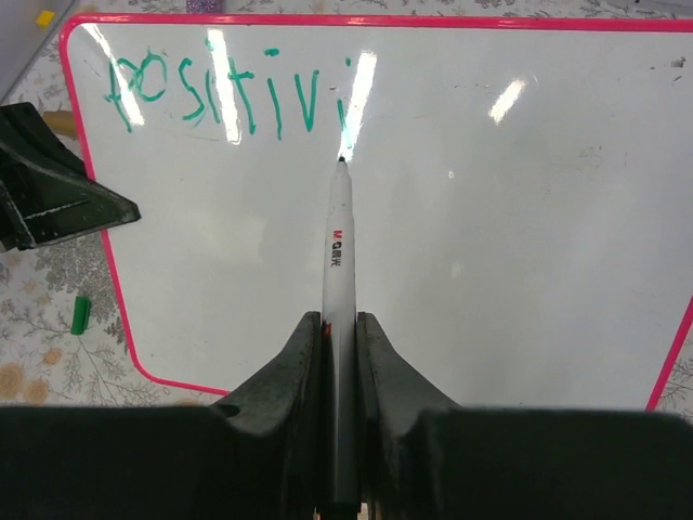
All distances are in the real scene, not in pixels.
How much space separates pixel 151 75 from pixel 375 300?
213mm

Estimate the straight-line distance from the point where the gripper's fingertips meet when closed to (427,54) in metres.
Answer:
0.182

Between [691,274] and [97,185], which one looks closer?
[691,274]

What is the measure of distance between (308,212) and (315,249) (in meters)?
0.028

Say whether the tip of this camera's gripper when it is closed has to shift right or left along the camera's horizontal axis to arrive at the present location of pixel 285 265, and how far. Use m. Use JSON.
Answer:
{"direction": "left", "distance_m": 0.043}

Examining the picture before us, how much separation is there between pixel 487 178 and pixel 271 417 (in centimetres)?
24.6

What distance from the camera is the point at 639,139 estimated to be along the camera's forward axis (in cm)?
25.9

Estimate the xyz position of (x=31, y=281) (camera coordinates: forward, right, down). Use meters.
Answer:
(0.529, -0.361, 0.024)

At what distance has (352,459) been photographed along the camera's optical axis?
97 mm

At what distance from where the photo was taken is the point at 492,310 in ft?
1.059

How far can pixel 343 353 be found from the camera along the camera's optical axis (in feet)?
0.399

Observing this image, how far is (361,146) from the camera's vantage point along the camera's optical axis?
29.2 cm

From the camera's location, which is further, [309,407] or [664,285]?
[664,285]

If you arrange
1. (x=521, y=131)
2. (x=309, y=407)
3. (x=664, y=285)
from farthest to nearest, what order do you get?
(x=664, y=285)
(x=521, y=131)
(x=309, y=407)

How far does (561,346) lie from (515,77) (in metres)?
0.181

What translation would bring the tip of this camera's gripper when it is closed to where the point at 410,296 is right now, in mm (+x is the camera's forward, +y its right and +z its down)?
(184, 48, 6)

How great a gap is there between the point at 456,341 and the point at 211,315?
7.62 inches

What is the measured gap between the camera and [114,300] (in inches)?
19.73

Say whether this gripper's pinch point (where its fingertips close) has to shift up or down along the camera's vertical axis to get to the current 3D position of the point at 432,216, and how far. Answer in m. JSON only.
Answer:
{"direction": "up", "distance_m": 0.048}

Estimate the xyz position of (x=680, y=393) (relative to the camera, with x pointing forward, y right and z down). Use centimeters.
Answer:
(37.8, 27.2, 10.9)

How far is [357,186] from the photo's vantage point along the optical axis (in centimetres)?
30.5

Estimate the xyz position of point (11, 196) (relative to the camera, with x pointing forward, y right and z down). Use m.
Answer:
(0.326, -0.237, -0.045)

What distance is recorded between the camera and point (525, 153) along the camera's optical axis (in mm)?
274

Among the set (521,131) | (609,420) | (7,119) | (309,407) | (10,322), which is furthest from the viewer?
(10,322)

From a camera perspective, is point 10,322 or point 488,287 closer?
point 488,287

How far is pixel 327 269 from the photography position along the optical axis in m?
0.148

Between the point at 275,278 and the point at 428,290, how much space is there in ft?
0.370
